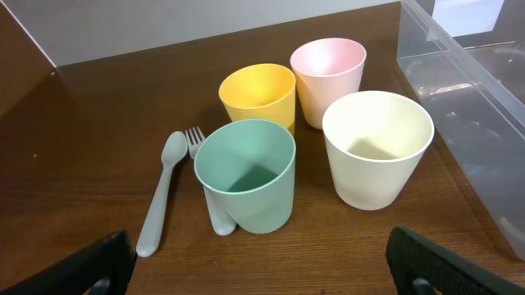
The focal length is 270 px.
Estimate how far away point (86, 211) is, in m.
0.30
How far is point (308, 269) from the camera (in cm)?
21.6
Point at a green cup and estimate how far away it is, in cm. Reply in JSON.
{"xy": [244, 158], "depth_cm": 25.0}
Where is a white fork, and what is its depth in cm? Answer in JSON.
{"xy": [223, 222], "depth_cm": 25.2}
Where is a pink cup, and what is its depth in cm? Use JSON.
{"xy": [326, 61], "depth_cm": 31.0}
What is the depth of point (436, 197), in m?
0.24
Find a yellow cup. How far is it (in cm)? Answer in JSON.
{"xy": [257, 88], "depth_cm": 29.9}
